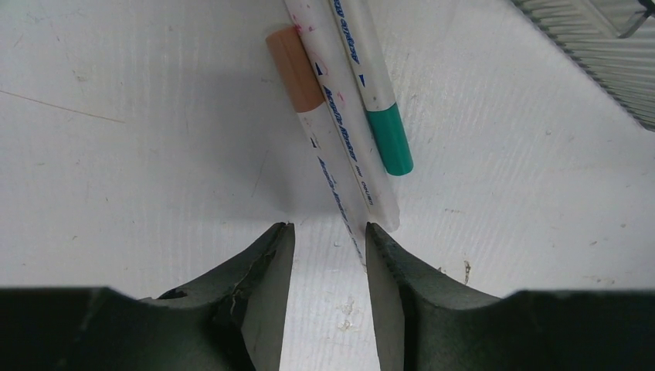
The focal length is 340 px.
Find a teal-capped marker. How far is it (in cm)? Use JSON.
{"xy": [353, 17], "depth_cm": 12.1}
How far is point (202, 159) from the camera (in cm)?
14.5
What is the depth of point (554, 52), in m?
0.138
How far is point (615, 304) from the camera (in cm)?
3.3
